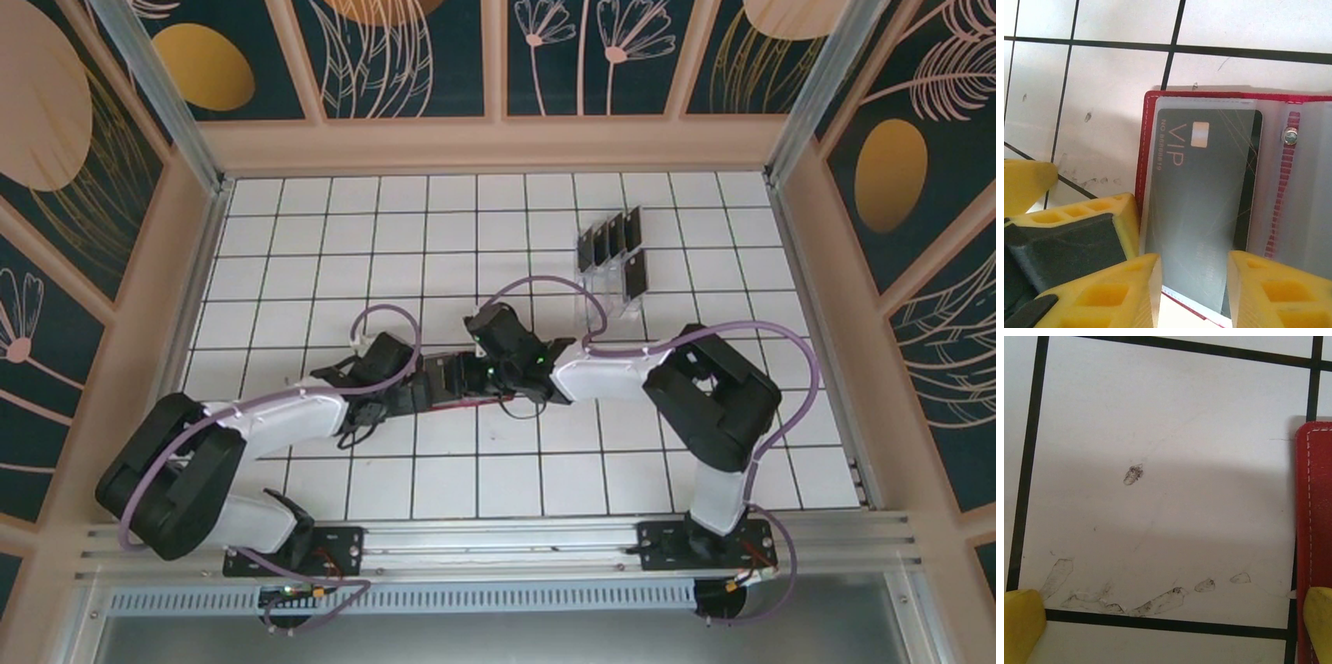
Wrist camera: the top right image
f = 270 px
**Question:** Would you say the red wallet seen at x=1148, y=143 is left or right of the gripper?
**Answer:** That's left.

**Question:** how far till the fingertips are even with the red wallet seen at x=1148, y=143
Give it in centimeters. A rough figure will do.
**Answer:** 7 cm ahead.

